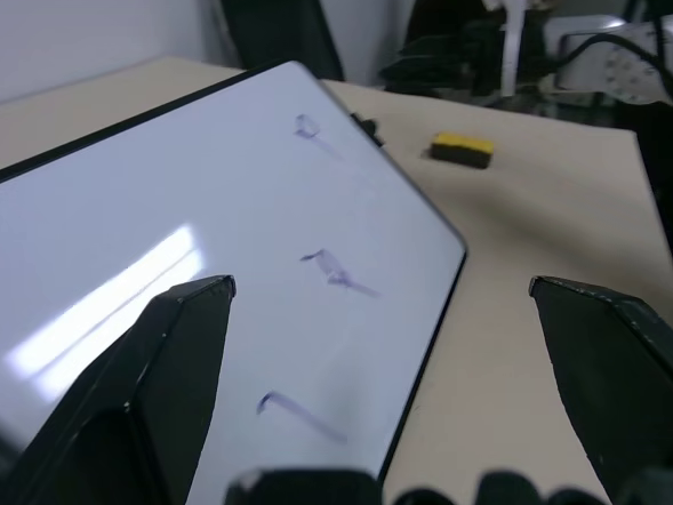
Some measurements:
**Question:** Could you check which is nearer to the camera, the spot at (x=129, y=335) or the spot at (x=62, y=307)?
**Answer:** The spot at (x=129, y=335) is closest.

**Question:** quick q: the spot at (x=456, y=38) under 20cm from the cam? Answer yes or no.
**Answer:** No

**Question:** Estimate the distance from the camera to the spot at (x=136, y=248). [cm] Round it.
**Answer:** It's 18cm away.

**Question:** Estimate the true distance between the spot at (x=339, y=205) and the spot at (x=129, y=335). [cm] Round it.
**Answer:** Roughly 21cm.

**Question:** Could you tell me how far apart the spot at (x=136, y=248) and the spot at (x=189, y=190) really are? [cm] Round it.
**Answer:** Close to 4cm.

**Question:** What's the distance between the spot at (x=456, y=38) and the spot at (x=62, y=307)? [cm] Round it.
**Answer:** Around 35cm.

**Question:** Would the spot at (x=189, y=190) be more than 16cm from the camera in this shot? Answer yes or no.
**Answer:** Yes

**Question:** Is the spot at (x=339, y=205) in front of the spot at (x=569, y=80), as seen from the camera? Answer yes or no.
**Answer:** Yes

